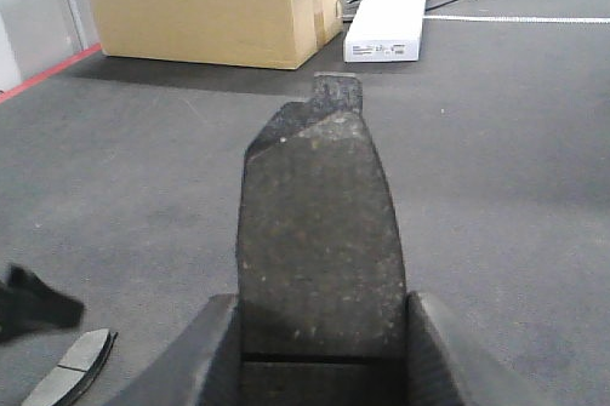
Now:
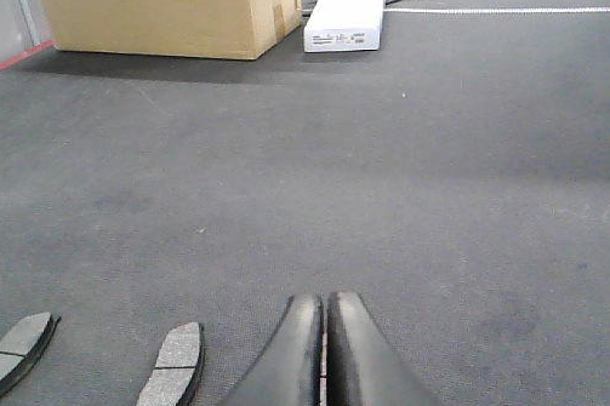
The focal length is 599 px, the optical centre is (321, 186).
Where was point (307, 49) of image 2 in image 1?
[347, 59]
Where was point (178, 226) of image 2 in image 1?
[225, 244]
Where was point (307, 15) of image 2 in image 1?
[347, 21]
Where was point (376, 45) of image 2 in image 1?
[416, 56]
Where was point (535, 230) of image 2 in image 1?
[572, 261]
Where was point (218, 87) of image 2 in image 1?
[261, 98]
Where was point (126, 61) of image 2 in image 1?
[171, 68]
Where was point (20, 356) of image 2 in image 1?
[82, 372]
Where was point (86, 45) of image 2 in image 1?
[133, 51]
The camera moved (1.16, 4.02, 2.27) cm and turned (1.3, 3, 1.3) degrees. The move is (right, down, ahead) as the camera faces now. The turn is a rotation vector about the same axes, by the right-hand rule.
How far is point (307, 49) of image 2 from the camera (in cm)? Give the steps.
In image 1: (347, 59)
Lens distortion: small
With the camera's turn undone = (347, 59) rotated by (-1.3, -3, -1.3) degrees = (313, 73)
Disparity in y = 73 - 49 = 24 px
Pixels from centre = 73 - 186 = -113 px
Depth = (focal length · move down - pixels from centre · move ahead) / disparity = (599 · 4.02 - (-113) · 2.27) / 24 = (2407.98 - (-256.51)) / 24 = 2664.49 / 24 = 111.0 cm
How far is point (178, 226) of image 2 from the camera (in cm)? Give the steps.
In image 1: (225, 244)
Lens distortion: small
With the camera's turn undone = (225, 244) rotated by (-1.3, -3, -1.3) degrees = (194, 261)
Disparity in y = 261 - 226 = 35 px
Pixels from centre = 261 - 186 = 75 px
Depth = (focal length · move down - pixels from centre · move ahead) / disparity = (599 · 4.02 - 75 · 2.27) / 35 = (2407.98 - 170.25) / 35 = 2237.73 / 35 = 63.9 cm
